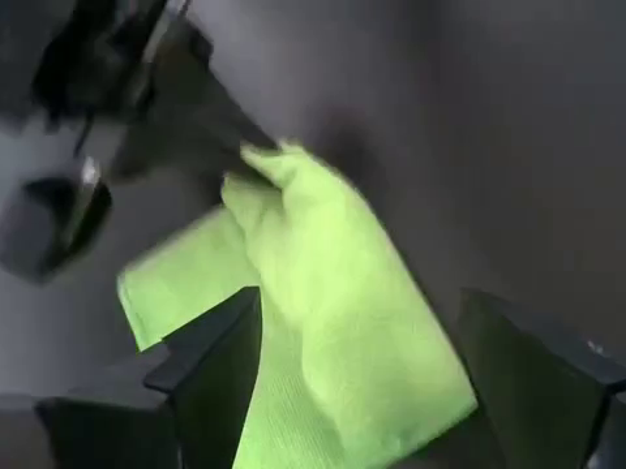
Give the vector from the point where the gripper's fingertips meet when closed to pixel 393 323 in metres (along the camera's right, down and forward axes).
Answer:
(0.020, 0.018, 0.068)

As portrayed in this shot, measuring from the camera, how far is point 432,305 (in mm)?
182

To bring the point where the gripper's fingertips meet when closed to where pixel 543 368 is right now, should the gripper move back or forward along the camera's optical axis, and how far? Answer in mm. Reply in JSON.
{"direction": "back", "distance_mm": 36}

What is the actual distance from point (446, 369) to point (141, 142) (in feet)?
0.530

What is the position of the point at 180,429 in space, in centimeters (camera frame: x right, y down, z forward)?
(-1.9, 2.9, 6.2)

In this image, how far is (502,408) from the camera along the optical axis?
88 mm

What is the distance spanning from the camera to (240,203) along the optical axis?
224 millimetres

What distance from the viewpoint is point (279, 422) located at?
0.185 meters

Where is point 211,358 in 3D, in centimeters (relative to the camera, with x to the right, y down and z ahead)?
(-1.7, 2.1, 7.2)

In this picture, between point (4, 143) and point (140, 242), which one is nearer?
point (140, 242)

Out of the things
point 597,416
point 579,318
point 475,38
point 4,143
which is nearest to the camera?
point 597,416

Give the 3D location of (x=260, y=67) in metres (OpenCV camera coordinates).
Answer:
(-0.033, -0.105, 0.267)

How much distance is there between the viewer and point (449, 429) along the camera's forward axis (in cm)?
16.4

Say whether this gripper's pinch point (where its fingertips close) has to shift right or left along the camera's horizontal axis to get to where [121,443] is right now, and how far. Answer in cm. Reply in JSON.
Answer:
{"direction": "left", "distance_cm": 3.6}

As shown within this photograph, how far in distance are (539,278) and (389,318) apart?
6.4 cm

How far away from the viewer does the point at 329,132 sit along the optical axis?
0.763 feet

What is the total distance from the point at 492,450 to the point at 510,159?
0.124 m

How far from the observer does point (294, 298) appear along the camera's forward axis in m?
0.194

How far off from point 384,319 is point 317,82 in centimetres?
14.6

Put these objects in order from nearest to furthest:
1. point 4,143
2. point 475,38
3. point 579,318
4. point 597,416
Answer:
1. point 597,416
2. point 579,318
3. point 475,38
4. point 4,143

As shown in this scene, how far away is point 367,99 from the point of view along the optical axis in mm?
231

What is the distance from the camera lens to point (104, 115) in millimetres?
177

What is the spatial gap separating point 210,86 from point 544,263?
163mm

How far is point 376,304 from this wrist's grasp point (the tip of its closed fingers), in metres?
0.072

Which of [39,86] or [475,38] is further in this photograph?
[475,38]

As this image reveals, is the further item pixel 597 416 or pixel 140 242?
pixel 140 242

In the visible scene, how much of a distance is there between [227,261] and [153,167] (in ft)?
0.200
